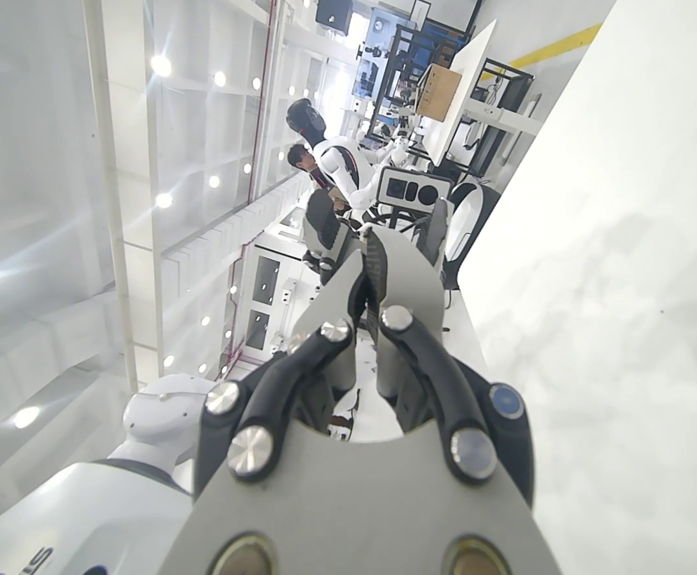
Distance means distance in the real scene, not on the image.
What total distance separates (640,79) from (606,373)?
0.297 metres

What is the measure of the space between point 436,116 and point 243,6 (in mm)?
4488

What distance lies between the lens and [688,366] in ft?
0.576

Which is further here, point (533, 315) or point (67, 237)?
point (67, 237)

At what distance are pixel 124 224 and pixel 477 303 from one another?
424.8 cm

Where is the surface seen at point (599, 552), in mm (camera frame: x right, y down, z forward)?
(178, 184, 209)

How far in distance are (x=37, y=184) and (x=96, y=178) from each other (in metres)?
0.526

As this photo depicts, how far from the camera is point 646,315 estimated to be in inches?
8.14

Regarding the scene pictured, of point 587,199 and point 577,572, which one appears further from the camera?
point 587,199

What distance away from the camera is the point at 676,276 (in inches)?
7.48

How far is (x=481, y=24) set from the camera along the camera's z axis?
330.2cm

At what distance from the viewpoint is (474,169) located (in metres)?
2.109

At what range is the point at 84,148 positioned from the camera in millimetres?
3012

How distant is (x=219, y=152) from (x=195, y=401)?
198.47 inches

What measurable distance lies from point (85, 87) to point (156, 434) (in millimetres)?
3856

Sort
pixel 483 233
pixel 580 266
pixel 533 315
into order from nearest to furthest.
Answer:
pixel 580 266, pixel 533 315, pixel 483 233

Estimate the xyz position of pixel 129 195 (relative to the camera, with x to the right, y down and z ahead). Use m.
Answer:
(-2.450, -1.079, 3.361)

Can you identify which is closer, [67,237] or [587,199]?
[587,199]

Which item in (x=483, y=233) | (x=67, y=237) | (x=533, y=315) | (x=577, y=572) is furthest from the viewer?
(x=67, y=237)

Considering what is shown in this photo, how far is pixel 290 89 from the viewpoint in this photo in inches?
203.60

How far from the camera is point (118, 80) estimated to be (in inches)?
108.54

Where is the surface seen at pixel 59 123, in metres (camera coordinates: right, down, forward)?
(-2.678, -1.552, 2.728)

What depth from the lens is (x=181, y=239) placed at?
469.4cm
